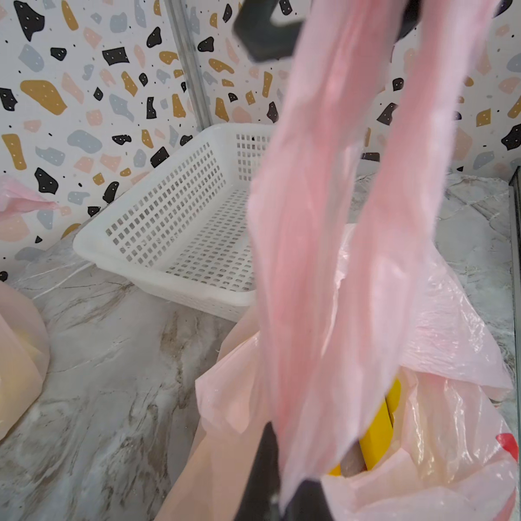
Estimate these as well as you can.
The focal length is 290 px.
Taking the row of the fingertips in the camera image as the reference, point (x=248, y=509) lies below it.
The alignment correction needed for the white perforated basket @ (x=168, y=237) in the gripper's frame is 183 mm left and 73 mm down.
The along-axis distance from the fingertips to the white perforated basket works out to 364 mm.
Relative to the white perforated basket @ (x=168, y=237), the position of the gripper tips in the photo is lower.
